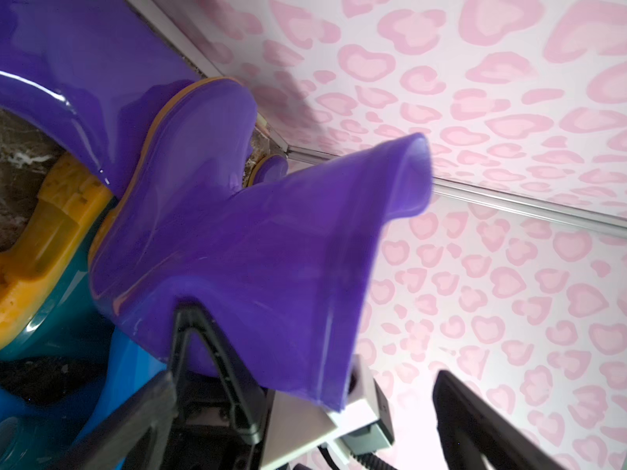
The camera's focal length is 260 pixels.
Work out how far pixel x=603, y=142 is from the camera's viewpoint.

about 14.5 in

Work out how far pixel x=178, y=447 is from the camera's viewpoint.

about 6.2 in

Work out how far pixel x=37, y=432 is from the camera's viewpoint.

about 8.8 in

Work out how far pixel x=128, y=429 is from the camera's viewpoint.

about 2.7 in

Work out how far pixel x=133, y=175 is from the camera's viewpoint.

about 8.0 in

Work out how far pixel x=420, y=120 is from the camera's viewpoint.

about 17.3 in

